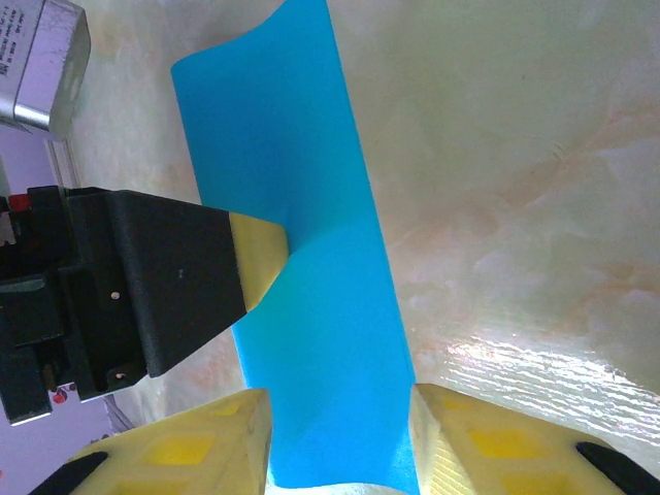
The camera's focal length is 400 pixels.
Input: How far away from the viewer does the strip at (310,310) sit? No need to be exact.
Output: around 17 cm
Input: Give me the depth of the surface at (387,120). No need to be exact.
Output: around 13 cm
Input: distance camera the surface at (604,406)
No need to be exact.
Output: around 10 cm
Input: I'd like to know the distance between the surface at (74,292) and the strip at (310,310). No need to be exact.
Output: around 9 cm
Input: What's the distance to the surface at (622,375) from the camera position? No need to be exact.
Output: around 9 cm
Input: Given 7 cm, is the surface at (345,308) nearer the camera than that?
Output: no
